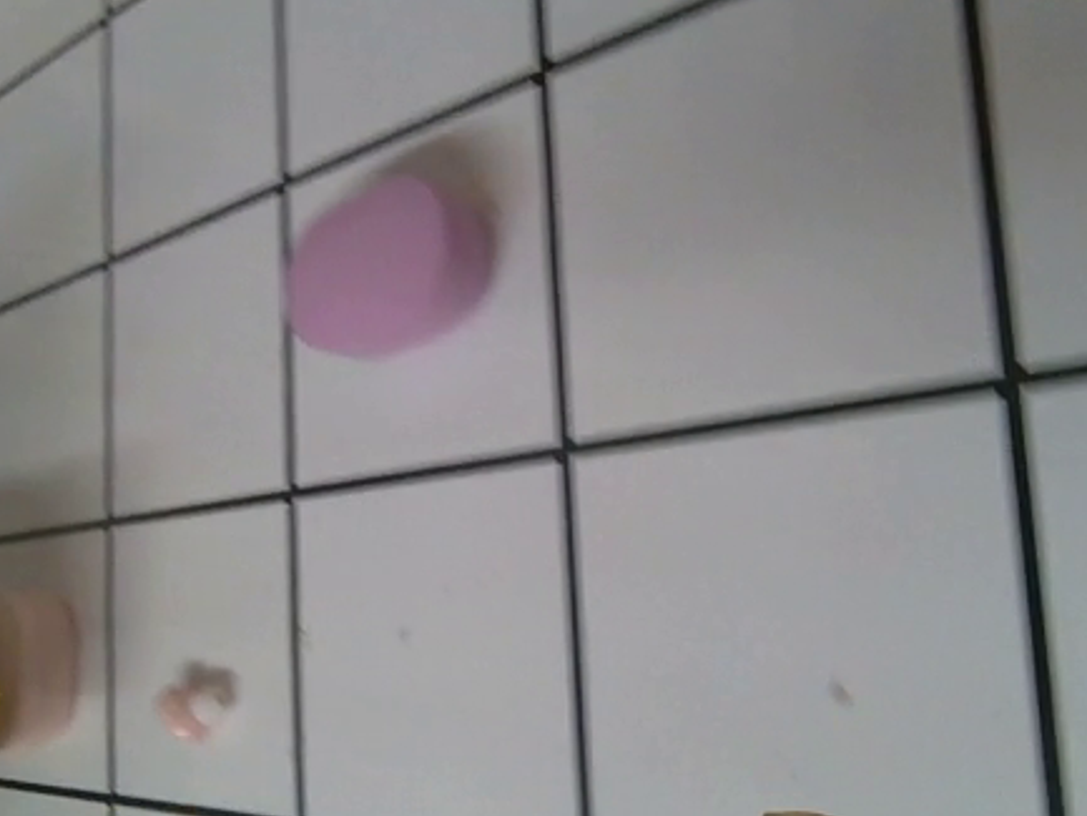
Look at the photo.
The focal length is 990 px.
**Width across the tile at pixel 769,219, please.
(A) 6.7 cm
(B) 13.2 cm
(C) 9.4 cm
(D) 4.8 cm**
(C) 9.4 cm

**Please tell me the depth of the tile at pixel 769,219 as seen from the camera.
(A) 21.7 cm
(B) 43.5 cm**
(A) 21.7 cm

